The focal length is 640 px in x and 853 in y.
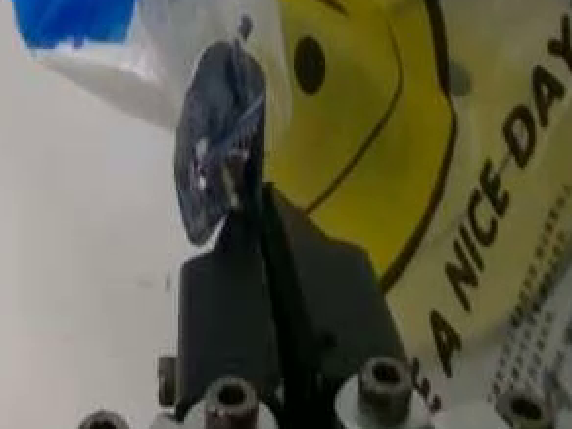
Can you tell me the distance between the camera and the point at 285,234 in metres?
0.129

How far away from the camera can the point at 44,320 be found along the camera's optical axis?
1.783ft

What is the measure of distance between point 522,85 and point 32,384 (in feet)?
1.549

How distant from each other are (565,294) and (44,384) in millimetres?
447

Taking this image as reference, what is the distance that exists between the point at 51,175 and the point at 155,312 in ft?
0.381

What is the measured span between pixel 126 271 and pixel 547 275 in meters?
0.303

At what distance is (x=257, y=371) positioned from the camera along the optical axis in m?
0.100

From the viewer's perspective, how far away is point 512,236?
1.075 ft

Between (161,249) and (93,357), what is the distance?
0.409 feet

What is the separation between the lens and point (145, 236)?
0.476 meters

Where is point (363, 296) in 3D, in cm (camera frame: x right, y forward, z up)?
(1.3, 11.7, -1.1)

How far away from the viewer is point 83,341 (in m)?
0.538

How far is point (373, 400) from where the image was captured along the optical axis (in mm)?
94

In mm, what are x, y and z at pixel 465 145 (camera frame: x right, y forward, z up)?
(84, 322, 25)

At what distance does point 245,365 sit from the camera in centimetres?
10.0

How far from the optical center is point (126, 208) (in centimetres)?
47.3

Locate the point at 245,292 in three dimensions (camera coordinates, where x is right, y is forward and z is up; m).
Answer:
(-0.008, 0.114, -0.011)
